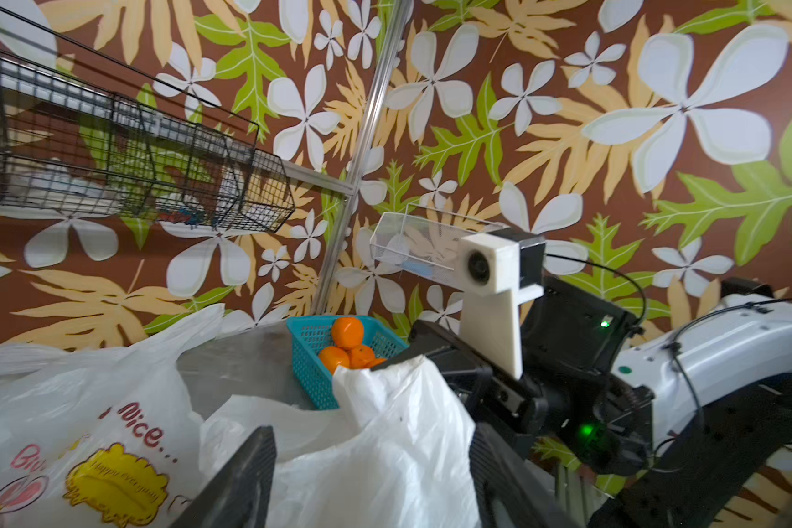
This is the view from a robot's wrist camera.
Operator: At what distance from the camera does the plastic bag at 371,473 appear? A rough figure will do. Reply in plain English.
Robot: The scene depth at the plastic bag at 371,473 is 129 millimetres.
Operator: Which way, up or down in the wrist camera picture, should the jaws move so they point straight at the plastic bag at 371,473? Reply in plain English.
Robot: Aiming the end effector at the plastic bag at 371,473 requires, in the camera image, a move down.
